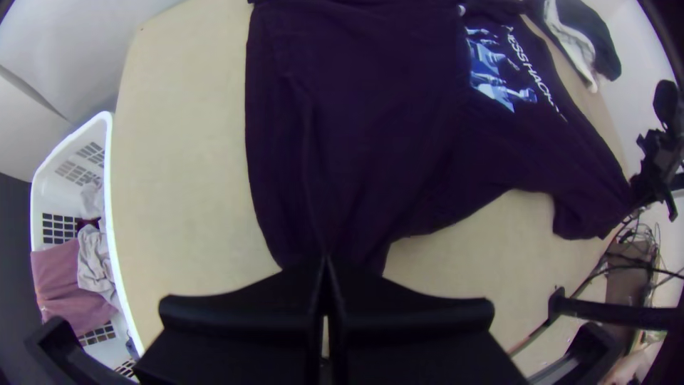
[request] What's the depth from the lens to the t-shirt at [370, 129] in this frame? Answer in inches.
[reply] About 10.1 in.
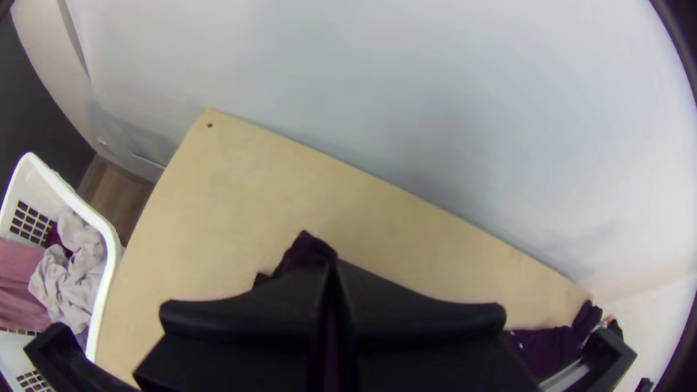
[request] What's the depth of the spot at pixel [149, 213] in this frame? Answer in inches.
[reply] About 10.0 in.
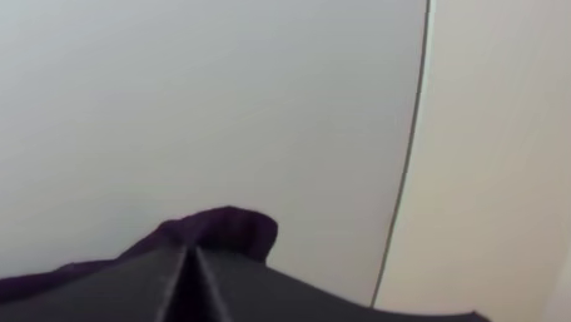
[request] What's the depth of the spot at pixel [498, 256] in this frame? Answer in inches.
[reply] About 43.5 in.
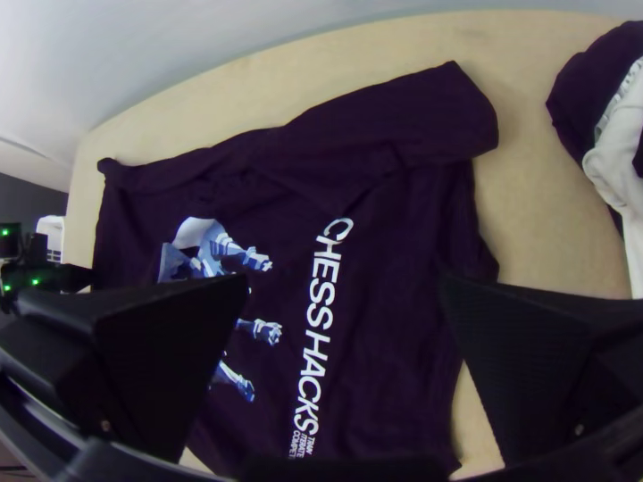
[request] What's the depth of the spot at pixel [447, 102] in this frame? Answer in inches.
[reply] About 8.7 in.
